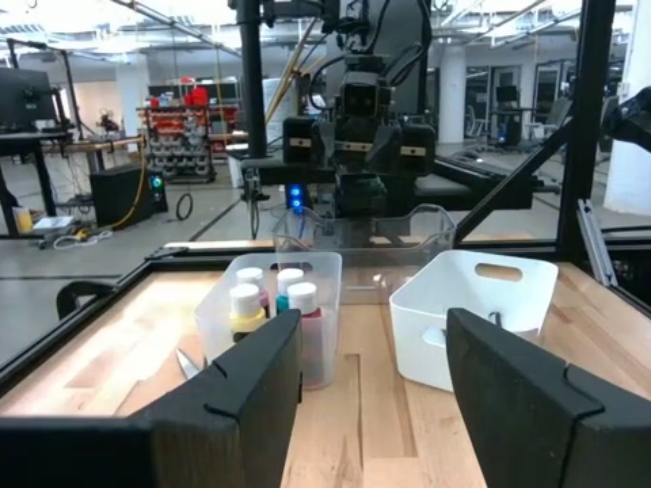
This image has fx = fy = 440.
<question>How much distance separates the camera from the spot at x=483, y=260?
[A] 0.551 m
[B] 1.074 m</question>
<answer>A</answer>
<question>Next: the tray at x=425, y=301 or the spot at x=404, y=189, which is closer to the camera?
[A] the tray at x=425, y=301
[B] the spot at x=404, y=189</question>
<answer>A</answer>
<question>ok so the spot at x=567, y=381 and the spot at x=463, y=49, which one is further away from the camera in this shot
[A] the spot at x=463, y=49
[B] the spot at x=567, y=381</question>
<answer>A</answer>
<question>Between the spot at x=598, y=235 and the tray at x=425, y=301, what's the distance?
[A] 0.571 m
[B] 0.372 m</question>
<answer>B</answer>
